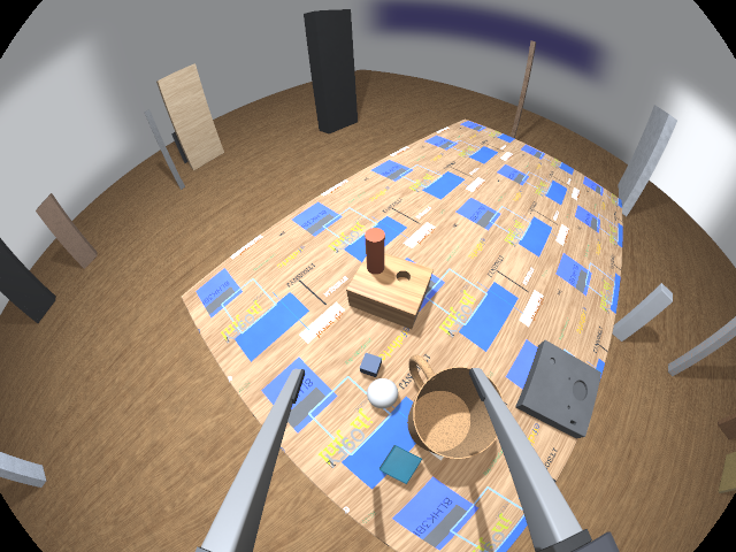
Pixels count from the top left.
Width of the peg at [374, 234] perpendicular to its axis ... 2.7 centimetres
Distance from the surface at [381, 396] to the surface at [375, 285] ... 15.5 centimetres
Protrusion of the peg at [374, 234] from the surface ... 7.0 centimetres
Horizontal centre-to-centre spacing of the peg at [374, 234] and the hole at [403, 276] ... 4.4 centimetres
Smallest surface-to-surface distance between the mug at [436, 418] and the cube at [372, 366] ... 4.1 centimetres
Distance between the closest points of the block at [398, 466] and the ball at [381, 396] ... 4.9 centimetres
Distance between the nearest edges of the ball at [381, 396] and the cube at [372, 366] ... 0.8 centimetres
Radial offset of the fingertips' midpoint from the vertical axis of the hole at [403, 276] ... 19.2 centimetres
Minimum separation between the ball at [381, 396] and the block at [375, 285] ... 8.9 centimetres
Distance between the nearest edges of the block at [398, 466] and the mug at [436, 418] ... 1.1 centimetres
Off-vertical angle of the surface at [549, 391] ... 90 degrees
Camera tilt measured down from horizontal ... 54 degrees
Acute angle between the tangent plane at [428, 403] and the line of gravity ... 89 degrees
